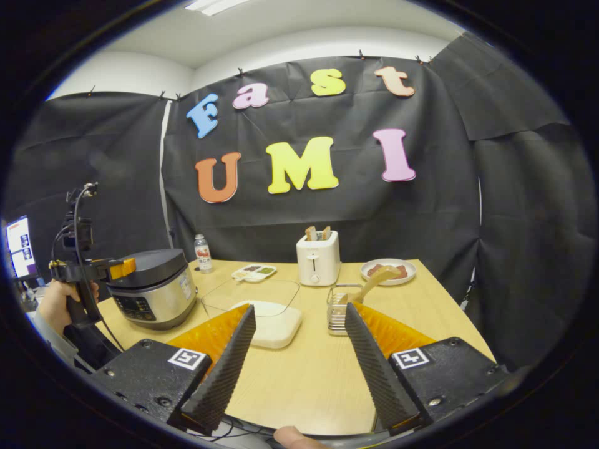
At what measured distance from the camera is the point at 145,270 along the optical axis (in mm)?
338

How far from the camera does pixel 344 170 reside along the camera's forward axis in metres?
0.898

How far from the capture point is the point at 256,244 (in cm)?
103.0

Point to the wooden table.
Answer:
(301, 374)

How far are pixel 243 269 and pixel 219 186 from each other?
55.0 centimetres

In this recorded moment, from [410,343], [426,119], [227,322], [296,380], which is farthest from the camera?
[426,119]

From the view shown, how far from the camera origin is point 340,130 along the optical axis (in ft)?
2.921

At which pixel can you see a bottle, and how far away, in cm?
(202,253), 80.5 cm

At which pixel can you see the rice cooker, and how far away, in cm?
(152, 290), 33.9 cm

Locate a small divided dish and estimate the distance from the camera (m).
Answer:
[253,272], 0.801 m

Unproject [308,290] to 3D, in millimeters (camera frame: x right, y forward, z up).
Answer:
(30, 619, -246)

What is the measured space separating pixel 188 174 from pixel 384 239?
119.6cm

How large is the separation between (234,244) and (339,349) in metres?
0.874

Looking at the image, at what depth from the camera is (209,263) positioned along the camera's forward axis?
2.741 ft

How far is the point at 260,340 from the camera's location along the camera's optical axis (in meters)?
0.334

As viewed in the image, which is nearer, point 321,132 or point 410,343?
point 410,343

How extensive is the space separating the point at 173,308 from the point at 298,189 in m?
0.784

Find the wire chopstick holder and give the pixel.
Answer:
[340, 308]

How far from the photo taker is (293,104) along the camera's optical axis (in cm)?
93.2

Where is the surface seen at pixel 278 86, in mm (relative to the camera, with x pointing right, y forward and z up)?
(-123, 930, 952)

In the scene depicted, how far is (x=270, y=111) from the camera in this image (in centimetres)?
95.9

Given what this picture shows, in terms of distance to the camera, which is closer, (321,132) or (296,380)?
(296,380)

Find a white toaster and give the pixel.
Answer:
(318, 258)
